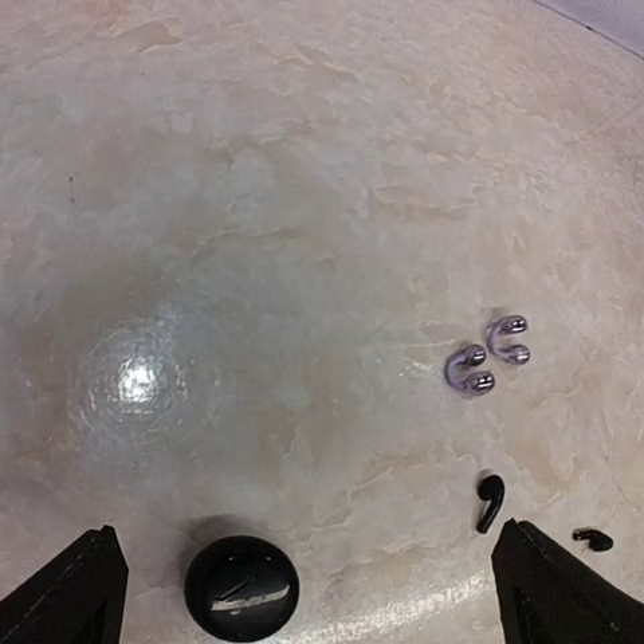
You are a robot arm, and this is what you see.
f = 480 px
gripper has to go right for the black earbud at (490, 489)?
1) Yes 2) No
1
Where along the depth axis is the black earbud at (490, 489), counting from the camera?
1) 5.0 cm 2) 23.5 cm 3) 10.8 cm 4) 2.3 cm
2
